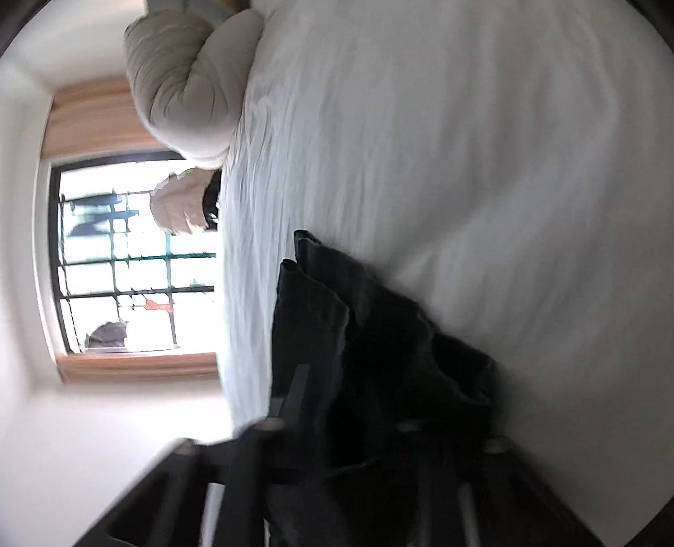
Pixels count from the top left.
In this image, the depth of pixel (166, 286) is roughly 253.9 centimeters.
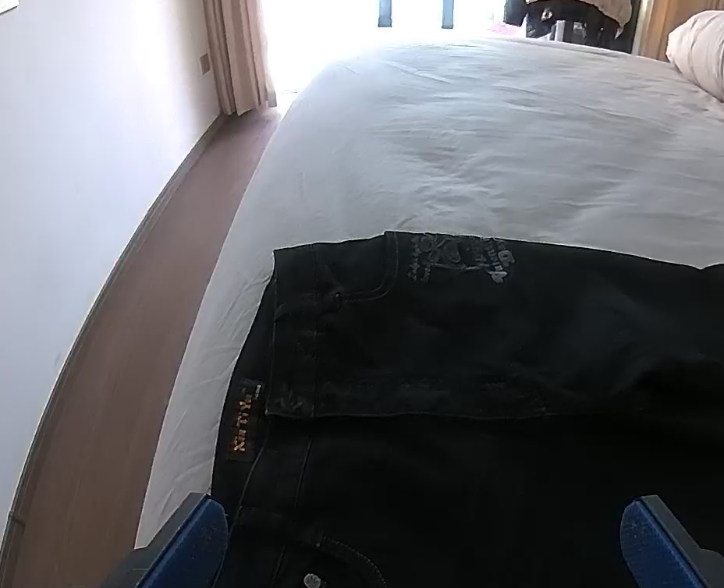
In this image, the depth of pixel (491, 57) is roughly 119.1 centimeters.
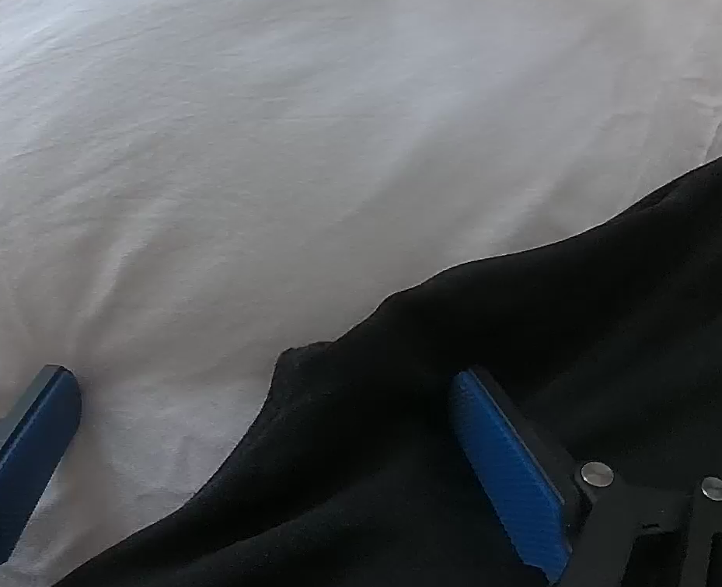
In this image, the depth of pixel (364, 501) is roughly 12.6 centimeters.
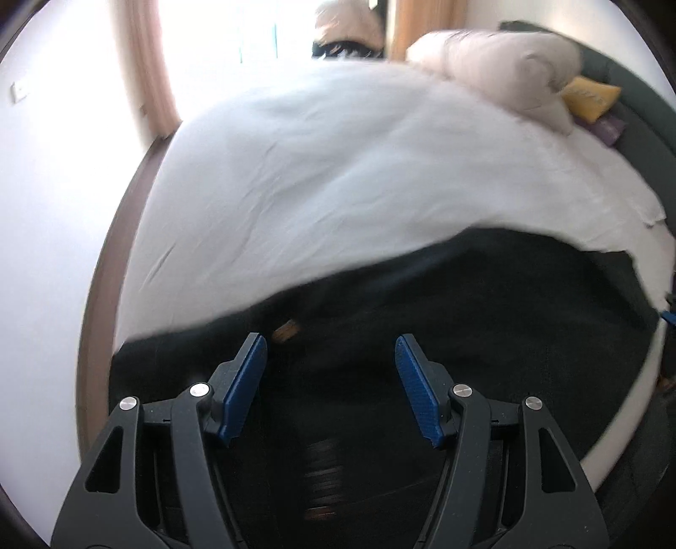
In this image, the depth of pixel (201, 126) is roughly 41.9 centimeters.
